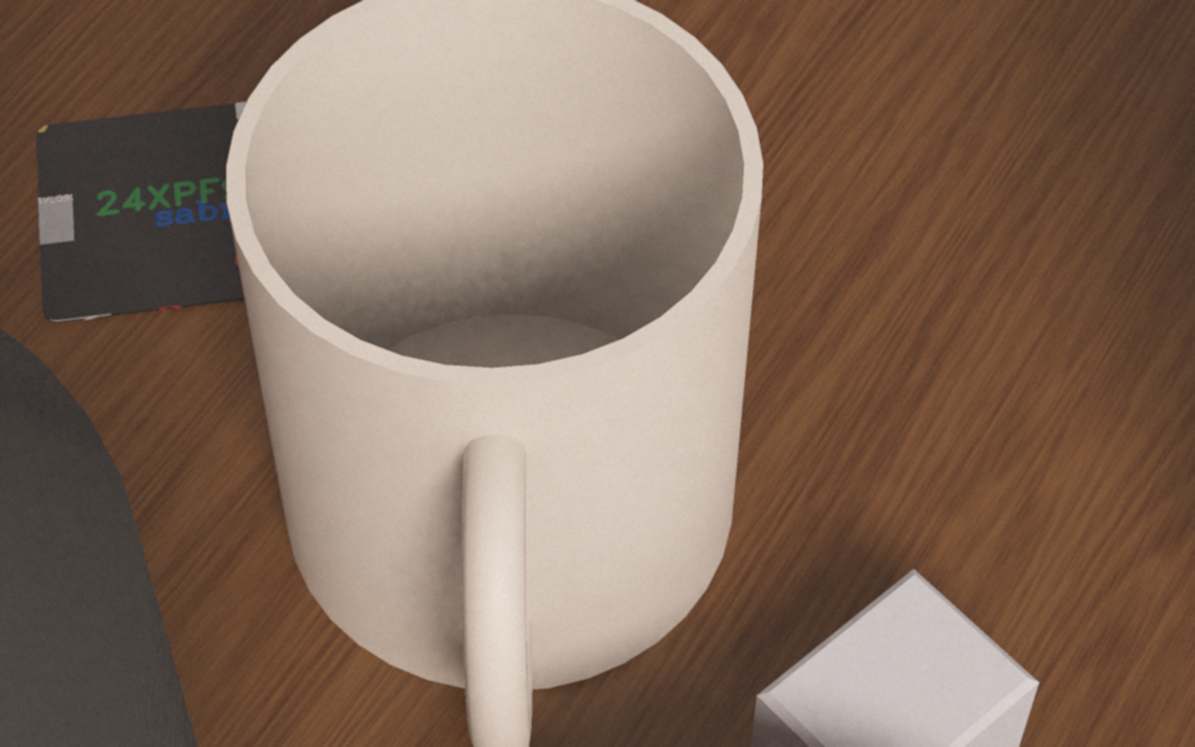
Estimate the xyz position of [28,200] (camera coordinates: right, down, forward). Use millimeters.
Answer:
(-122, -37, 529)

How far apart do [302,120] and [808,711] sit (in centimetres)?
13.5

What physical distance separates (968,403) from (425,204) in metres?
0.117

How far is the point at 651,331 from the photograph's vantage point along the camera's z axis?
386 mm

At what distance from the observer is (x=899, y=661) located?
0.433m

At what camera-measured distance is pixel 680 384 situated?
15.80 inches

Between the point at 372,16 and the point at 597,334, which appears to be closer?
the point at 372,16

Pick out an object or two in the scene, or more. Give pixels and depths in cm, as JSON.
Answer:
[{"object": "mug", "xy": [500, 256], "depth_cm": 49.1}]

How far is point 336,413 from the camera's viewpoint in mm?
401

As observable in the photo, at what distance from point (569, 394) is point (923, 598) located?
3.58 inches

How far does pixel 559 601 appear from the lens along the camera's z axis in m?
0.437

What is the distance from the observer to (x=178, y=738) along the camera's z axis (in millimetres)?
217

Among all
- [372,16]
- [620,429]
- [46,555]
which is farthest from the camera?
[372,16]

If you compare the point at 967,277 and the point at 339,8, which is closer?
the point at 967,277

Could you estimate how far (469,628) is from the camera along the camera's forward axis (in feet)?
1.256

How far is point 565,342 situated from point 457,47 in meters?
0.083

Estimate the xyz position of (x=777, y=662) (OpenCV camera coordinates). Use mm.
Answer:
(34, 54, 465)

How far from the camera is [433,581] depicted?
432 mm
